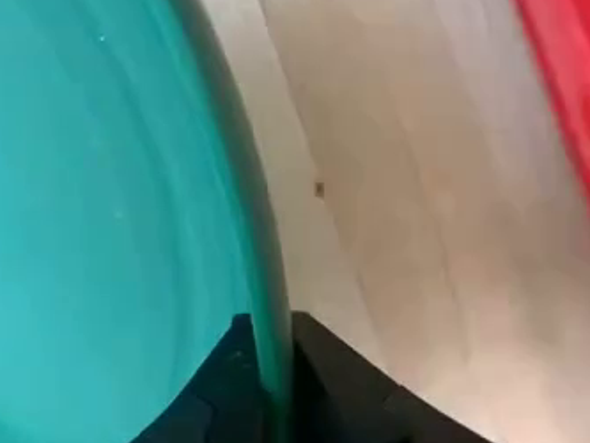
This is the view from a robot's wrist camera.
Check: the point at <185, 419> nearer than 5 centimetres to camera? no
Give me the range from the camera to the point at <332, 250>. about 17.6 centimetres
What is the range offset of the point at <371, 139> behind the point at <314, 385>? about 9.1 centimetres
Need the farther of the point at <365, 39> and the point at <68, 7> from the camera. the point at <365, 39>
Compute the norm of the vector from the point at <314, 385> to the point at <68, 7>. about 8.9 centimetres
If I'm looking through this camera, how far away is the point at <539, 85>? about 14.9 centimetres
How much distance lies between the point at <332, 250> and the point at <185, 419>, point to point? about 11.7 centimetres
